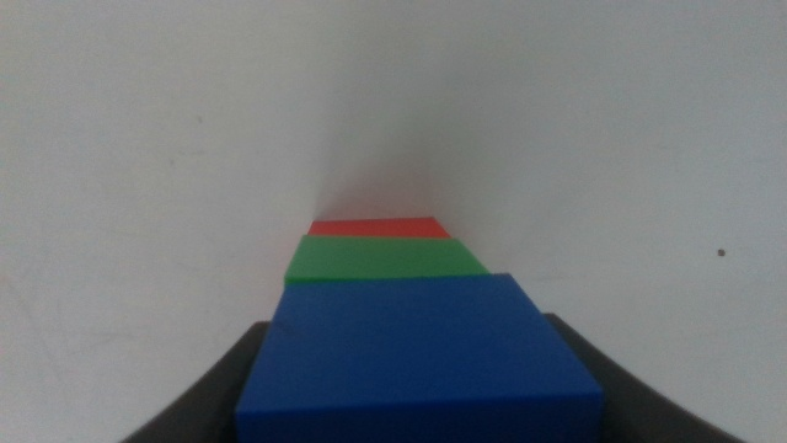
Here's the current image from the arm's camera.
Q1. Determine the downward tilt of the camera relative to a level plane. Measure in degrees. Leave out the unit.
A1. 80

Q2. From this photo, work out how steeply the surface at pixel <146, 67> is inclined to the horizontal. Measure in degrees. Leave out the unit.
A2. 0

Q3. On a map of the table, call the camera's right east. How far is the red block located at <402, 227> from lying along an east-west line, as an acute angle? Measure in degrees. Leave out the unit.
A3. 1

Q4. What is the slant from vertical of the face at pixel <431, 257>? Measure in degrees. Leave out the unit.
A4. 15

